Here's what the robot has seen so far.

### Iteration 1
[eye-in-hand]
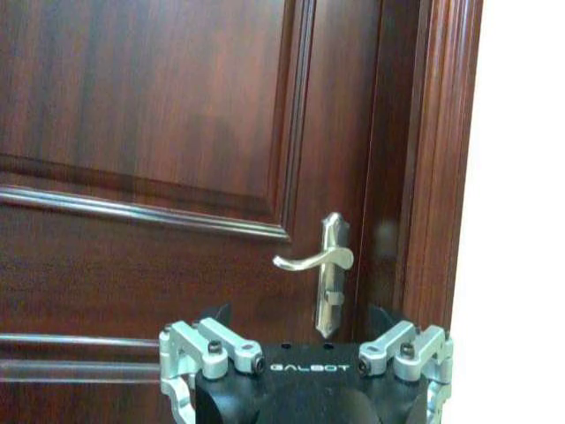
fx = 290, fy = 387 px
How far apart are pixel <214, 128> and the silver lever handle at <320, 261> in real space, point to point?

210 mm.

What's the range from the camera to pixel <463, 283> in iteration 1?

408 mm.


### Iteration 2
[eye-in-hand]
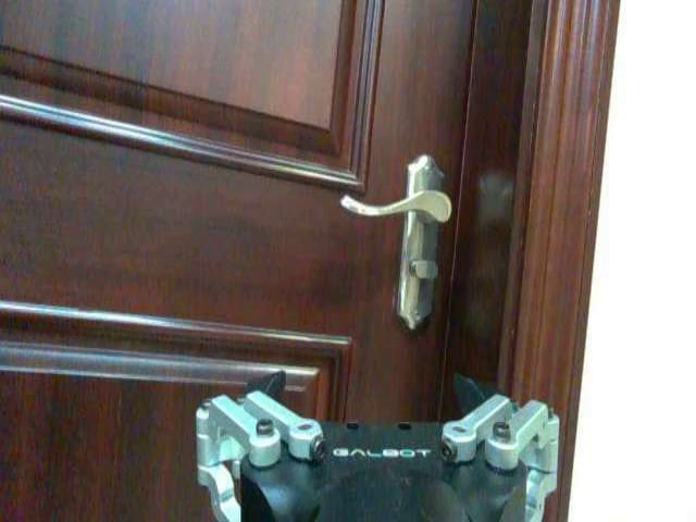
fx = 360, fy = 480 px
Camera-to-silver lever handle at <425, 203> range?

366 mm.

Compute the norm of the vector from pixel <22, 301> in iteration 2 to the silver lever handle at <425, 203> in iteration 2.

393 mm.

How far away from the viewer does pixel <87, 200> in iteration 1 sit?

385 mm.

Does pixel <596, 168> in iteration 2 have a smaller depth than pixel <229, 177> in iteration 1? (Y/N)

Y.

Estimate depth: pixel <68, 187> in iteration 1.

380 mm.

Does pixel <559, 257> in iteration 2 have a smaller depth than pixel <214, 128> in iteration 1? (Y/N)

Y.

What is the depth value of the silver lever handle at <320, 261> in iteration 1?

407 mm.

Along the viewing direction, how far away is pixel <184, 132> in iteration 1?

410 mm.

